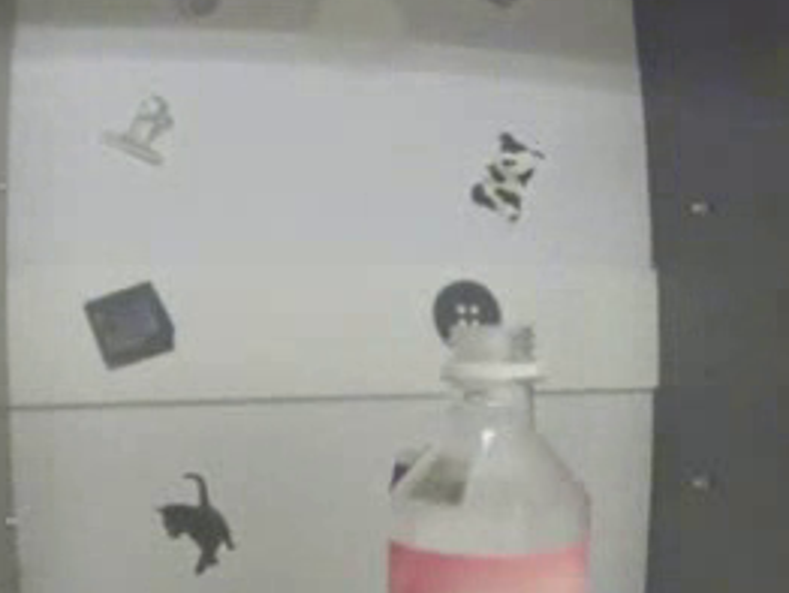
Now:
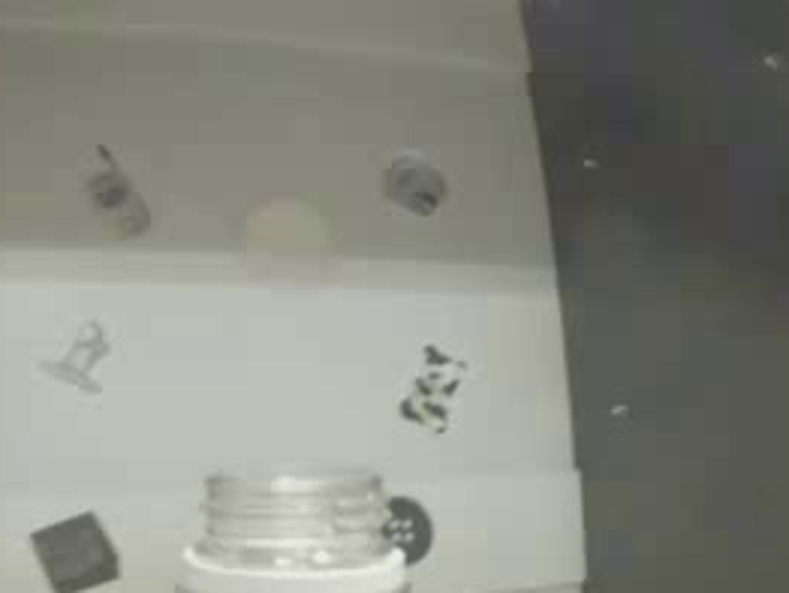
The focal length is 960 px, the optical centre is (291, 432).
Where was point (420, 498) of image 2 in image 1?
[489, 285]
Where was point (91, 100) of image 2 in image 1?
out of view
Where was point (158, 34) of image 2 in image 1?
out of view
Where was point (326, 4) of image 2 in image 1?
out of view
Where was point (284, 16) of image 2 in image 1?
out of view
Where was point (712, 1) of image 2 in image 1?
out of view
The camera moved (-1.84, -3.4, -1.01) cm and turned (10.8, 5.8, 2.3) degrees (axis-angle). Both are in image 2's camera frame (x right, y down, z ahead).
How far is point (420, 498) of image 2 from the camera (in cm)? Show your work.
In image 1: (489, 285)
Lens distortion: too large to triangulate
Estimated depth ≈ 53.1 cm
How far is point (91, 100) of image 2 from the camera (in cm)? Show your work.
In image 1: out of view, so can't triangulate
Estimated depth ≈ 51.4 cm
